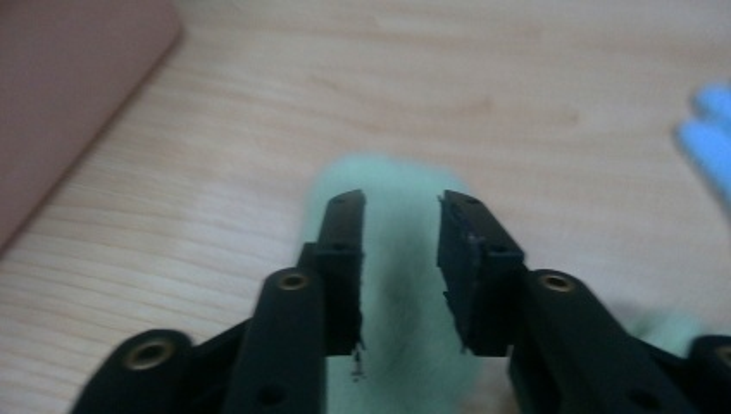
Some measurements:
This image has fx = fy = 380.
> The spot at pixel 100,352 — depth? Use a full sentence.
The distance from the camera to the spot at pixel 100,352 is 136mm.
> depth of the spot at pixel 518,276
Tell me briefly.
The depth of the spot at pixel 518,276 is 68mm.
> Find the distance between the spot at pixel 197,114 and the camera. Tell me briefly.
The depth at the spot at pixel 197,114 is 198mm.
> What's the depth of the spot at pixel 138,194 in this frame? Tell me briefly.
The spot at pixel 138,194 is at a depth of 173mm.
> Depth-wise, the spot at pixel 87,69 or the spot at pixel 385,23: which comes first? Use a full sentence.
Of the spot at pixel 87,69 and the spot at pixel 385,23, nearest the camera position is the spot at pixel 87,69.
